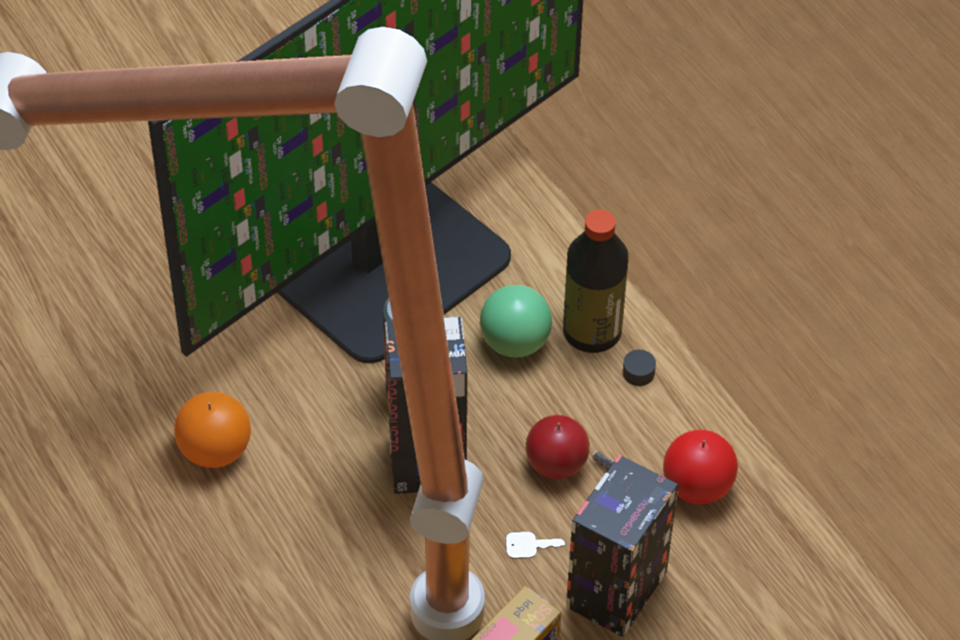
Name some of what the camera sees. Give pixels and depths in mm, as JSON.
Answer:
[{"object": "cap", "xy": [639, 367], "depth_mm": 2510}, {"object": "key", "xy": [527, 545], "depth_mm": 2396}]

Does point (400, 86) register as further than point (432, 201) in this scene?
No

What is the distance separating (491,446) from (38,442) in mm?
455

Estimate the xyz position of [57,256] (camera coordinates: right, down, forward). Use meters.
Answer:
(-0.449, -0.068, 2.616)

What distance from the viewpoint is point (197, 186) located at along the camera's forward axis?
2.25 m

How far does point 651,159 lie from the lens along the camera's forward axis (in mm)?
3742

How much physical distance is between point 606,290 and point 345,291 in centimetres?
29.1

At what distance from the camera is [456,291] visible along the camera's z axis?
2580mm

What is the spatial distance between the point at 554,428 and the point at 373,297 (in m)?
0.28

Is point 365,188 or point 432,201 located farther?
point 432,201

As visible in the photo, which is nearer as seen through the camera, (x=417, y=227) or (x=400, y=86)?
(x=400, y=86)

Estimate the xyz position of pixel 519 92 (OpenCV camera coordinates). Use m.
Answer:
(0.041, -0.238, 2.574)

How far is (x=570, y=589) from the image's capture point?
232.7cm

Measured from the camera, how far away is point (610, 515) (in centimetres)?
224.0

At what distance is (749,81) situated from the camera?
384.4cm

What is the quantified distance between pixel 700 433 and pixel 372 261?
412mm

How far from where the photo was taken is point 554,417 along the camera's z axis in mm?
2427

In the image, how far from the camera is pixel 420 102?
2443 mm
